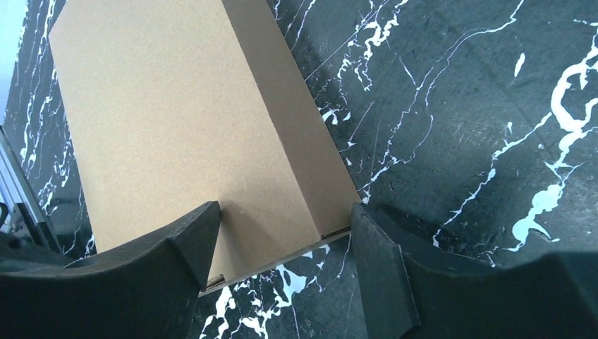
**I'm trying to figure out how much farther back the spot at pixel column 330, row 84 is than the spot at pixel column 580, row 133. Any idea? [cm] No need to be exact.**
6 cm

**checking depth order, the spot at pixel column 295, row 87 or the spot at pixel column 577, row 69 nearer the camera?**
the spot at pixel column 577, row 69

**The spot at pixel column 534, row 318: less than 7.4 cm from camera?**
yes

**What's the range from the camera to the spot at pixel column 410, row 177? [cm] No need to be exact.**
16 cm

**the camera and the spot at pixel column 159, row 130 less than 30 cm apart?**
yes

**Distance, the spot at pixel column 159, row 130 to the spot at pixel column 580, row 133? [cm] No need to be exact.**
21 cm

